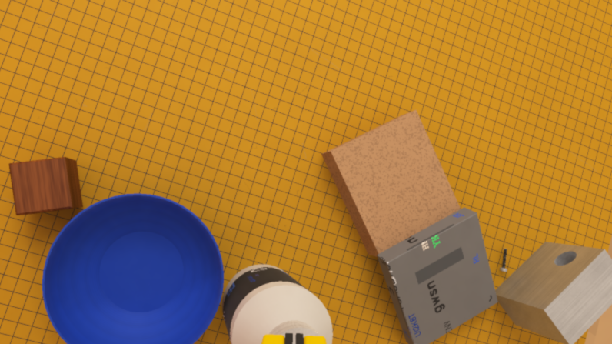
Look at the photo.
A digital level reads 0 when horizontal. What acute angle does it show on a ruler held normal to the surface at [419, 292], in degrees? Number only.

72

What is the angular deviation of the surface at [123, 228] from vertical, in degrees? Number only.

60

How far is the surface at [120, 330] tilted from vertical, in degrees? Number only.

52

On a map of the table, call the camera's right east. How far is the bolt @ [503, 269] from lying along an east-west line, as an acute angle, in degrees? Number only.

82

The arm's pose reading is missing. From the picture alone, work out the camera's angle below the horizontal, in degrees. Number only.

76

